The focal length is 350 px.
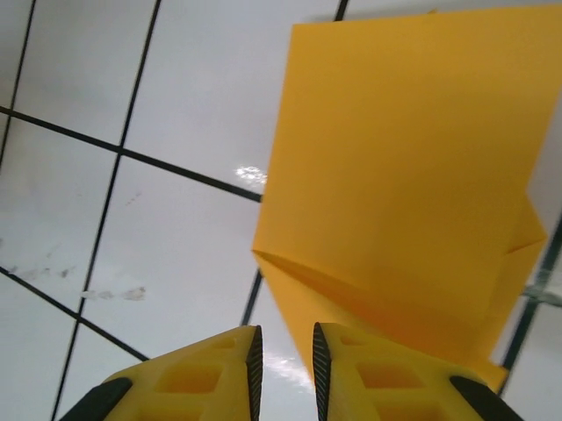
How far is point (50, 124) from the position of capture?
0.691ft

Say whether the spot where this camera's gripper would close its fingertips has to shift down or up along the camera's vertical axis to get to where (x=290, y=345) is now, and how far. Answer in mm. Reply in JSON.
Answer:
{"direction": "down", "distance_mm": 23}

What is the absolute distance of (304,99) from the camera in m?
0.148

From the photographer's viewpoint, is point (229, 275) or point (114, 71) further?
point (114, 71)

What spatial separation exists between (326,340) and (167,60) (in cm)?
16.2

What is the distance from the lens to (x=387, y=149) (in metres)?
0.133

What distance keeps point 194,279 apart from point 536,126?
153 mm

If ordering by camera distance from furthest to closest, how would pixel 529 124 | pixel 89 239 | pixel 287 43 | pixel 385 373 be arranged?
1. pixel 89 239
2. pixel 287 43
3. pixel 529 124
4. pixel 385 373

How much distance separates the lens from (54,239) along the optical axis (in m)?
0.209

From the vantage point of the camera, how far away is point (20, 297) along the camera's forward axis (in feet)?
0.722

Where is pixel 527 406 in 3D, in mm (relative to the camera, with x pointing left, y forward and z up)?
(-86, 120, -67)

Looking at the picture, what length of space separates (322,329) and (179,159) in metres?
0.123

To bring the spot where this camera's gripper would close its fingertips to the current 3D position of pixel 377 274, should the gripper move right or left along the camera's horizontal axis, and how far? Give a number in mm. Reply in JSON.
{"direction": "right", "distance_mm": 35}

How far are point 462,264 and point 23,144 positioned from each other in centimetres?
25.7

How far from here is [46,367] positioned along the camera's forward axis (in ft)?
0.691

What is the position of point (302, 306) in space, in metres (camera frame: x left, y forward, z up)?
(-0.009, 0.148, -0.039)

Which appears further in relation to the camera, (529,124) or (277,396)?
(277,396)

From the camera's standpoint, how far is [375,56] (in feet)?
0.443

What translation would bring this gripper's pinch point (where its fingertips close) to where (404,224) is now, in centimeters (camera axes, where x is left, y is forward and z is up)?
(-4.5, 3.7, 3.1)

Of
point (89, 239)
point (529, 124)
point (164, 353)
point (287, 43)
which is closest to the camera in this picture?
point (529, 124)

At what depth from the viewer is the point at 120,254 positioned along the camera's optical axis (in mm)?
189

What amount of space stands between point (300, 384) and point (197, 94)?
0.144 metres

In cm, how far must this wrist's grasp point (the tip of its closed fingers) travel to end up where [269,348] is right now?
6.8

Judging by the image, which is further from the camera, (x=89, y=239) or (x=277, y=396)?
(x=89, y=239)

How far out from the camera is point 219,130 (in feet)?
0.545

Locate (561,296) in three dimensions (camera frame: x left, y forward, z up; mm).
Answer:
(-95, 116, -28)

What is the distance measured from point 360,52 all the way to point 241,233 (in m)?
0.092
